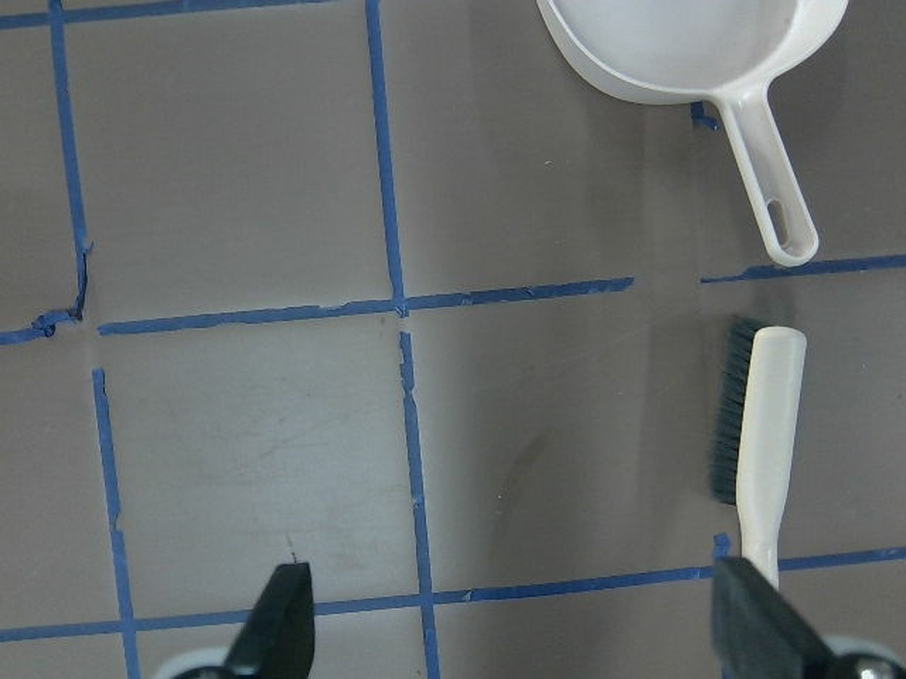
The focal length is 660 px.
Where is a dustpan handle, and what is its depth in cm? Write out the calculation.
Position in the image: (779, 204)
Edge pixels: (740, 92), (799, 265)
Apparent size = sqrt((799 - 740)**2 + (265 - 92)**2) = 183 px
Real size ~ 12.7 cm
Depth = focal length * real size / apparent size = 660 * 12.7 / 183 = 45.8 cm
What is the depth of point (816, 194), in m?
0.51
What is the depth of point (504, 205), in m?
0.51
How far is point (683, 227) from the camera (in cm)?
51.3
